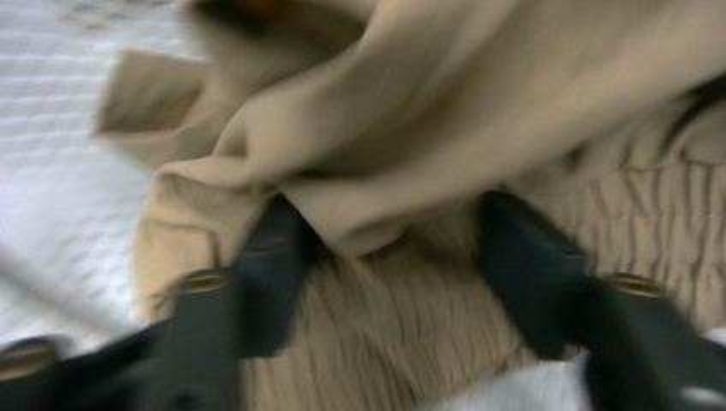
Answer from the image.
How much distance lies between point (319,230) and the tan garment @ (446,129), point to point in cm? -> 4.0
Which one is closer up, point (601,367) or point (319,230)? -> point (601,367)
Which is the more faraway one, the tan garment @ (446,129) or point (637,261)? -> point (637,261)
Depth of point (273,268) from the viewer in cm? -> 8.1
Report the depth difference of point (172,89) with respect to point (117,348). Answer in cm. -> 8.9
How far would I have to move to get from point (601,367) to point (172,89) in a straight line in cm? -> 17.3
